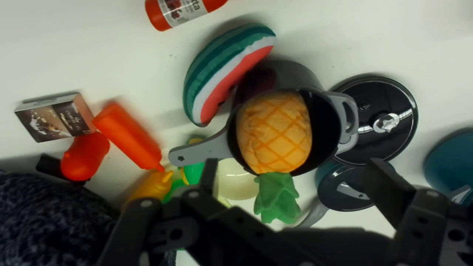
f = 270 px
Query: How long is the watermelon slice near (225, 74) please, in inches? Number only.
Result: 4.7
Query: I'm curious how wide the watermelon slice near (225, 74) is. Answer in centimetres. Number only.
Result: 4.7
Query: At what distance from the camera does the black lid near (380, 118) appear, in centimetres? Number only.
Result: 32.1
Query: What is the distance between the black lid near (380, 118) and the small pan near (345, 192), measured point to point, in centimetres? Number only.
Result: 13.3
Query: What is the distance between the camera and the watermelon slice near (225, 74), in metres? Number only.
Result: 0.267
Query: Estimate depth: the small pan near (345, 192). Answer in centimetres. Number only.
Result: 40.2
